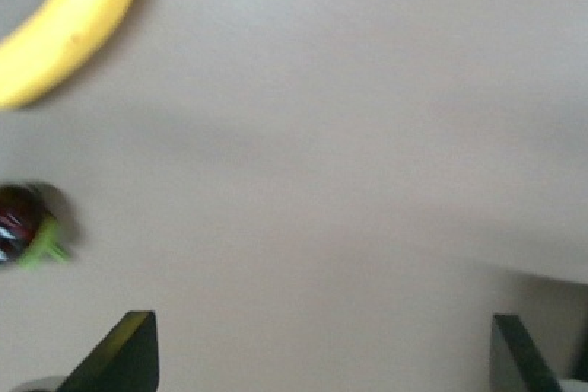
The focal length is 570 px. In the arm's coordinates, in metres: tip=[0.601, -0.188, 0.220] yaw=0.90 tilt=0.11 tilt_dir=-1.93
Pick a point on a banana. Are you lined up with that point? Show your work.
Banana: pixel (83, 8)
Where the gripper would land: (380, 180)
Error right in the picture ≈ -0.181 m
Error up in the picture ≈ 0.119 m
Picture right, in the arm's axes = (cos(yaw), sin(yaw)) = (cos(0.90), sin(0.90)) = (0.622, 0.783)
Picture up, in the arm's axes = (-sin(yaw), cos(yaw)) = (-0.783, 0.622)
Move = error right × picture right + error up × picture up = -0.181 × (0.622, 0.783) + 0.119 × (-0.783, 0.622) = (-0.206, -0.068) m
New position = tip + move = (0.601, -0.188) + (-0.206, -0.068) = (0.395, -0.256) m
Length of the move = √((-0.206)² + (-0.068)²) = 0.217 m
Lined up (within 0.02 m)? 0.217 ≥ 0.02, so no
